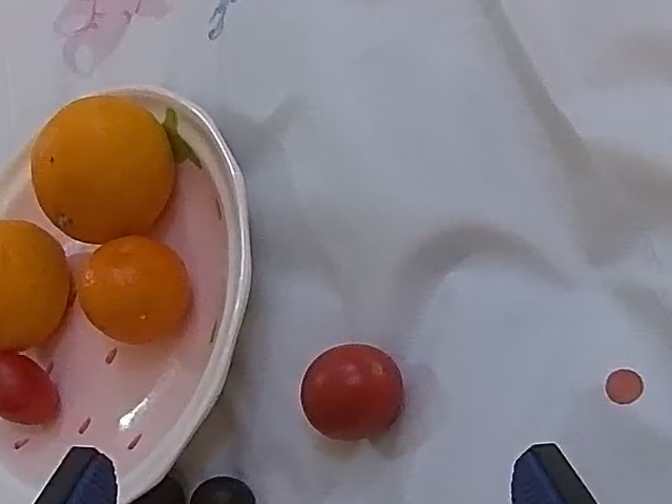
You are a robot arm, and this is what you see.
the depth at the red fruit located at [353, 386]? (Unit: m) The depth is 0.186 metres.
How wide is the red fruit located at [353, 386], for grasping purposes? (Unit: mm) I'd estimate 31 millimetres.
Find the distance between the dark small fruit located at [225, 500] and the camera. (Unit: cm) About 21.9 centimetres.
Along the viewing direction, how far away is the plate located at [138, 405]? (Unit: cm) Looks like 25.8 centimetres.
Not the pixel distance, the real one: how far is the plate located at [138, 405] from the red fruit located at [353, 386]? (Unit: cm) approx 11.3 centimetres
